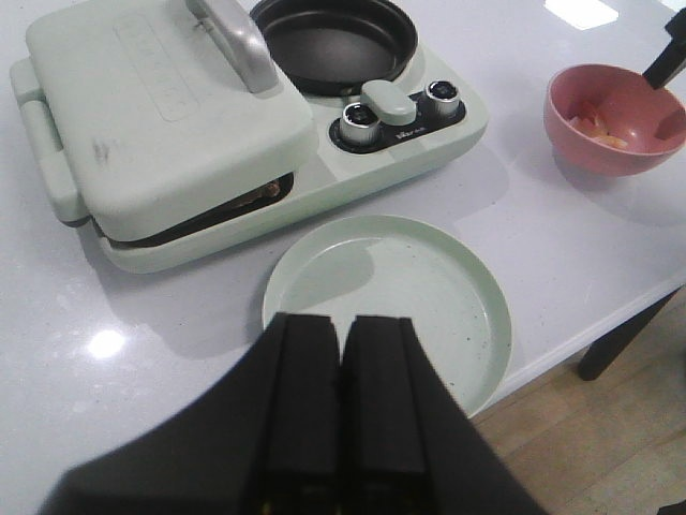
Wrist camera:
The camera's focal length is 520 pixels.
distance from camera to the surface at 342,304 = 16.2in.
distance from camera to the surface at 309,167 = 16.7in.
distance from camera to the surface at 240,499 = 2.4in.
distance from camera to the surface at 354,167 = 16.8in.
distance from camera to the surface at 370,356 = 3.9in.
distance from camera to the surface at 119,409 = 14.0in.
